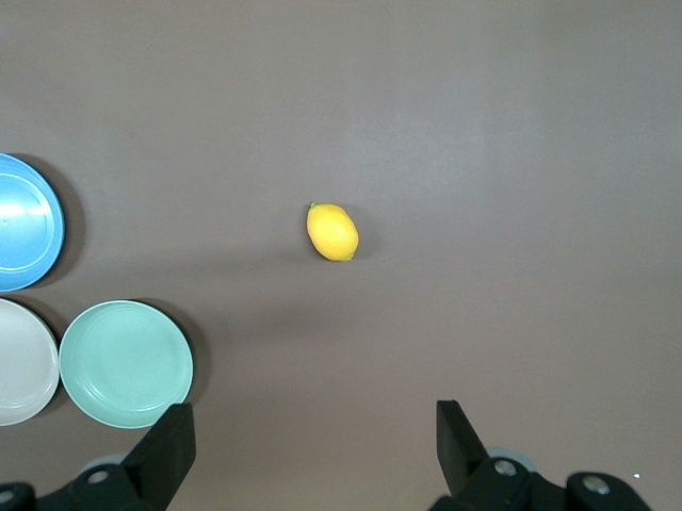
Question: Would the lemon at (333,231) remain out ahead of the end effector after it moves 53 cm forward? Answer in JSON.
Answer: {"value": false}

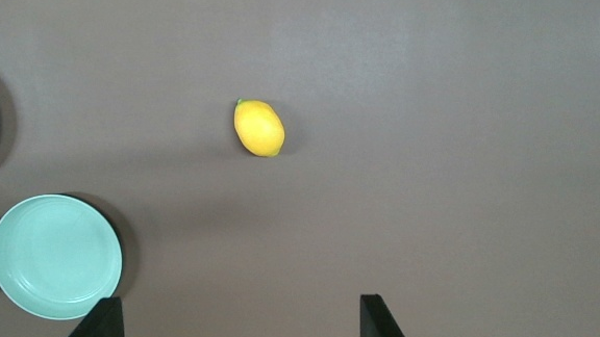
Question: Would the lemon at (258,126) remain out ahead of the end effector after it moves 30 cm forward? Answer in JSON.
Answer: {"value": true}

